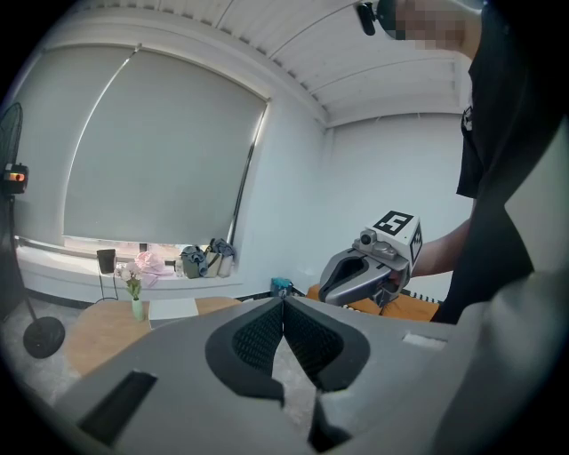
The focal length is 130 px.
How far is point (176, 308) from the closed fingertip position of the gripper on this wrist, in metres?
0.787

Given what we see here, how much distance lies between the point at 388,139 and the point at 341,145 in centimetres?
70.2

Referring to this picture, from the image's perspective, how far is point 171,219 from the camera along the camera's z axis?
108.0 cm

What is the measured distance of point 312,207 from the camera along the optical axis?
204.9cm

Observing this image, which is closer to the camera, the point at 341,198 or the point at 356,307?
the point at 356,307

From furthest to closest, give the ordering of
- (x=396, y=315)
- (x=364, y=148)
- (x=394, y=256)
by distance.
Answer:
(x=364, y=148) > (x=396, y=315) > (x=394, y=256)

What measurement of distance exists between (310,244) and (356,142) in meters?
1.699

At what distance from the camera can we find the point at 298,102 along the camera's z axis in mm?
1491

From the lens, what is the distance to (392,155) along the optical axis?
131.0 centimetres

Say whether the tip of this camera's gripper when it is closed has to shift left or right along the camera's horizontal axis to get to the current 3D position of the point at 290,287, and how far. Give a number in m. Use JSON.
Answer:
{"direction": "right", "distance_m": 0.078}

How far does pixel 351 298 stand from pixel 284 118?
1.932 metres

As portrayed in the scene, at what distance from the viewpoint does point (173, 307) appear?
523 mm

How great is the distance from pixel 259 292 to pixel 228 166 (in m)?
1.583

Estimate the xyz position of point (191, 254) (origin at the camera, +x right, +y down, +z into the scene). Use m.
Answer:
(-0.832, 0.248, 1.067)

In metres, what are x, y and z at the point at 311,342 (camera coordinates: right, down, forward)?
(0.017, 0.070, 0.066)

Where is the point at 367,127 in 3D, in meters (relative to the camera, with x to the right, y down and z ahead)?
(1.238, -1.475, 1.521)

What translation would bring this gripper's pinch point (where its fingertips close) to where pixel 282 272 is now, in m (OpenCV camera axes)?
(-0.028, 0.588, 1.739)

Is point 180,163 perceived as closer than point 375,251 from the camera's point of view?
No

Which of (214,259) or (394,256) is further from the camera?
(214,259)

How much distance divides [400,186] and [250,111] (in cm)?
202.8

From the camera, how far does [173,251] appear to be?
1.219 m

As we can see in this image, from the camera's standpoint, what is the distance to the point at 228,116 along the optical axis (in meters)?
1.190

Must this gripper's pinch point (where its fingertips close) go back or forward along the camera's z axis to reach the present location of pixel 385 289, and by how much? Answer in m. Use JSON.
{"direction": "forward", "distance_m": 0.070}

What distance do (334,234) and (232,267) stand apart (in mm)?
1375

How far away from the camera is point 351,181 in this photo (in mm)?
1696

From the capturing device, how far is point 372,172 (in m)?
1.507

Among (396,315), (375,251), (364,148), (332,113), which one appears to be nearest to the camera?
(375,251)
